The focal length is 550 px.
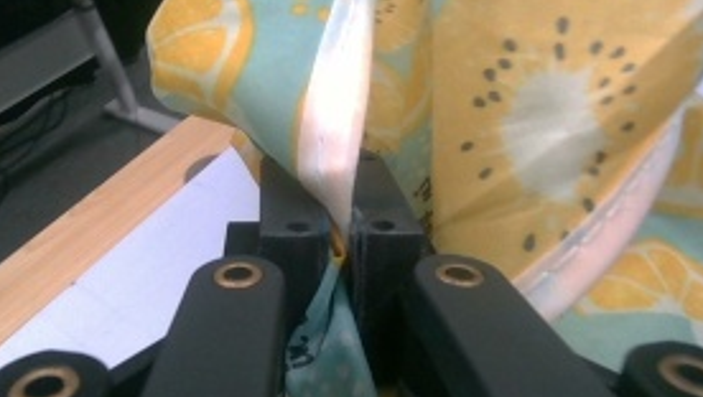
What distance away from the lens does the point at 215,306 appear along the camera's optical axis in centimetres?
7.0

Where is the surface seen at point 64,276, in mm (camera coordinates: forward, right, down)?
(381, -210, 57)

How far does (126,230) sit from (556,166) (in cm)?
36.4

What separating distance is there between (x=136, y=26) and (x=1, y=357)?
1981 mm

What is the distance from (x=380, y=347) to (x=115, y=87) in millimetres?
1803

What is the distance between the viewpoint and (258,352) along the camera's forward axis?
0.062 m

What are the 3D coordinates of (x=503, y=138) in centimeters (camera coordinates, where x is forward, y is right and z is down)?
(11.6, 3.0, -1.2)

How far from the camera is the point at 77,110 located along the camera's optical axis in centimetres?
185.6

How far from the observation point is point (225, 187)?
0.419m

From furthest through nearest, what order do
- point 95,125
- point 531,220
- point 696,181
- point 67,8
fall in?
point 95,125 → point 67,8 → point 696,181 → point 531,220

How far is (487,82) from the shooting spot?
0.117m

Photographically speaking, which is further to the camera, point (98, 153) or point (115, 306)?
point (98, 153)

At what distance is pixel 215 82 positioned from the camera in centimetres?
11.7

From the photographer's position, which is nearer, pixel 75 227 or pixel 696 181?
pixel 696 181

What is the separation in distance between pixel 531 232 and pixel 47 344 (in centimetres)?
31.9

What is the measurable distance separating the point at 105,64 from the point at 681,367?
1818mm

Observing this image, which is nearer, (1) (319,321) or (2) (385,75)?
(1) (319,321)

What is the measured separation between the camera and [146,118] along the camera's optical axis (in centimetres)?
171.6

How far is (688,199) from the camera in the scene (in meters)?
0.143

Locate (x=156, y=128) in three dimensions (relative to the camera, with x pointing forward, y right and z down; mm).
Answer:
(1706, -618, -222)

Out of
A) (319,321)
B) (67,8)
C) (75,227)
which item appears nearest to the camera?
(319,321)

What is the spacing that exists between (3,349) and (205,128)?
0.854 ft

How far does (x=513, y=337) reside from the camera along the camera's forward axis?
68 millimetres
